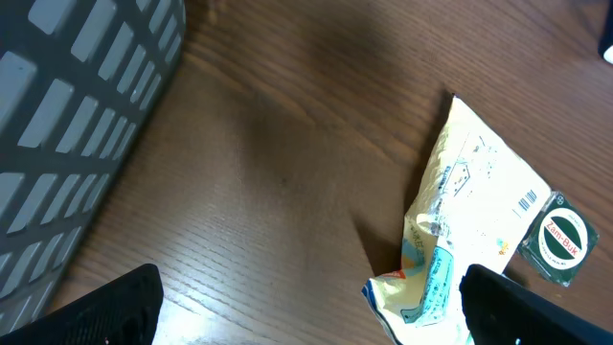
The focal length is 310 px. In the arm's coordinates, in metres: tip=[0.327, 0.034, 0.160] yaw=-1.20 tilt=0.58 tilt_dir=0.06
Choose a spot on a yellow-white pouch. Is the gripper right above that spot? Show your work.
Yellow-white pouch: at (484, 192)
Going straight down, the gripper lands at: (267, 230)
Error right in the picture ≈ 0.168 m
Error up in the picture ≈ 0.034 m
Picture right, in the arm's axes = (cos(yaw), sin(yaw)) = (cos(-1.20), sin(-1.20)) = (0.362, -0.932)
Picture up, in the arm's axes = (-sin(yaw), cos(yaw)) = (0.932, 0.362)
Move = error right × picture right + error up × picture up = 0.168 × (0.362, -0.932) + 0.034 × (0.932, 0.362) = (0.093, -0.144) m
New position = tip + move = (0.327, 0.034) + (0.093, -0.144) = (0.420, -0.110) m
Distance to move = √(0.093² + (-0.144)²) = 0.171 m
Lined up (within 0.02 m)? 0.171 ≥ 0.02, so no
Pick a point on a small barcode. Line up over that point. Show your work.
Small barcode: at (527, 201)
Going straight down, the gripper lands at: (267, 230)
Error right in the picture ≈ 0.216 m
Error up in the picture ≈ 0.025 m
Picture right, in the arm's axes = (cos(yaw), sin(yaw)) = (cos(-1.20), sin(-1.20)) = (0.362, -0.932)
Picture up, in the arm's axes = (-sin(yaw), cos(yaw)) = (0.932, 0.362)
Move = error right × picture right + error up × picture up = 0.216 × (0.362, -0.932) + 0.025 × (0.932, 0.362) = (0.101, -0.192) m
New position = tip + move = (0.327, 0.034) + (0.101, -0.192) = (0.428, -0.158) m
Distance to move = √(0.101² + (-0.192)²) = 0.217 m
Lined up before moving (within 0.02 m)? 0.217 ≥ 0.02, so no
